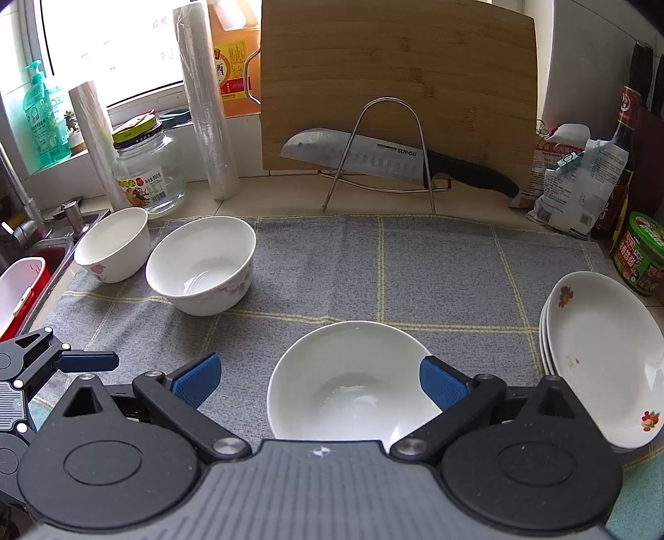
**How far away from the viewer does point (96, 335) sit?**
The range from the camera to point (96, 335) is 27.9 cm.

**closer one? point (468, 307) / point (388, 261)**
Looking at point (468, 307) and point (388, 261), what sits nearer the lens is point (468, 307).

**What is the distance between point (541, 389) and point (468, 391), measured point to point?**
Measured in 3D, the distance from point (541, 389) to point (468, 391) is 2.5 cm.

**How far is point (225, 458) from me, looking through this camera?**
Point (225, 458) is at a depth of 5.1 cm.

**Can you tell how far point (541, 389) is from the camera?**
Seen from the camera, point (541, 389) lies at a depth of 7.3 cm.

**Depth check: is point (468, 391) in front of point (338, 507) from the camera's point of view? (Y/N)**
N

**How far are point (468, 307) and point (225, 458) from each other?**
As the crow flies, point (468, 307) to point (225, 458) is 27.9 cm.

